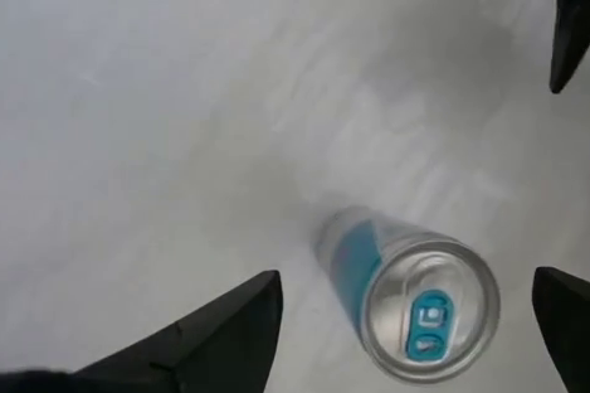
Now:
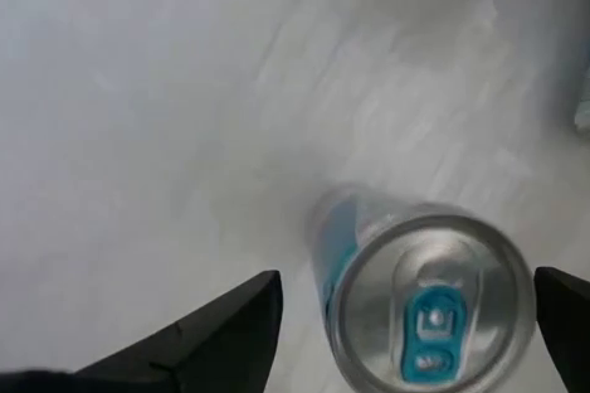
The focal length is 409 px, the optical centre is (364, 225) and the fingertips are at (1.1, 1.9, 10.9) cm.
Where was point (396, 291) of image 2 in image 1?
[406, 292]
